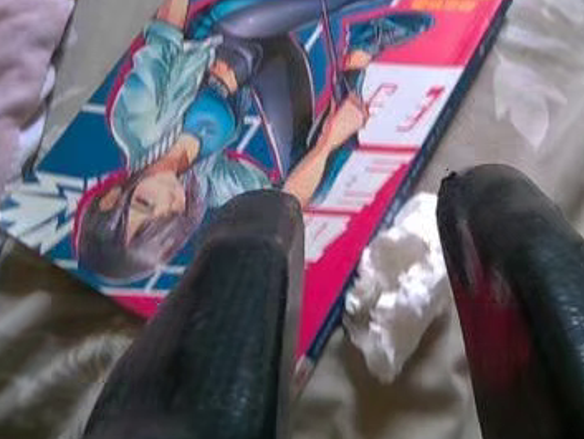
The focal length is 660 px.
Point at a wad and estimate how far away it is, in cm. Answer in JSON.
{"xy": [394, 279], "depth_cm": 23.3}
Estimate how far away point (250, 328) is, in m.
0.06
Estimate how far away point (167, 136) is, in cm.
27.2
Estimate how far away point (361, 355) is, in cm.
23.5
